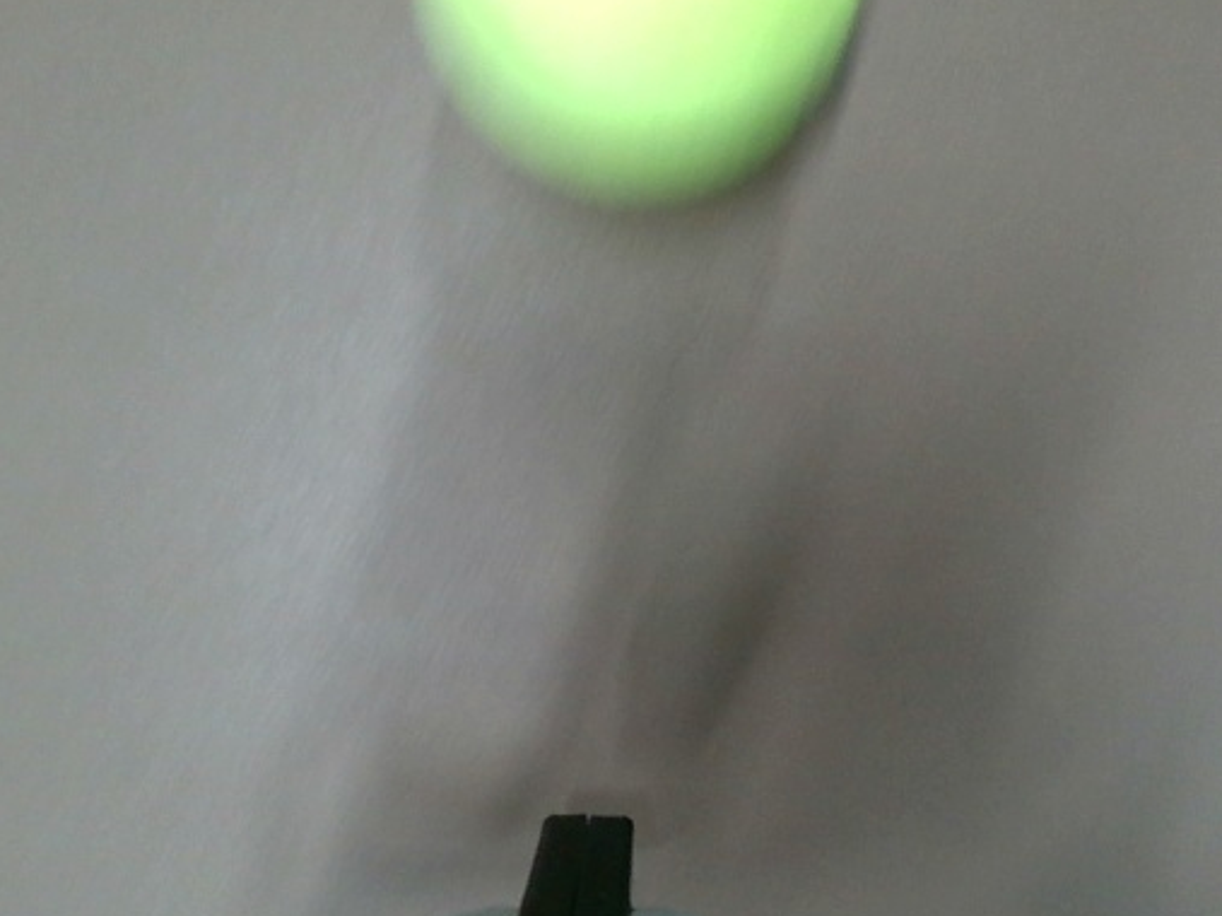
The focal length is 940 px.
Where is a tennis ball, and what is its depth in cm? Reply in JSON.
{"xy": [637, 51], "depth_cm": 15.0}
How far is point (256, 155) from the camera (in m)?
0.16
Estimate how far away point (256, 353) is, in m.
0.16
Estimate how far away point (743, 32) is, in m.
0.15
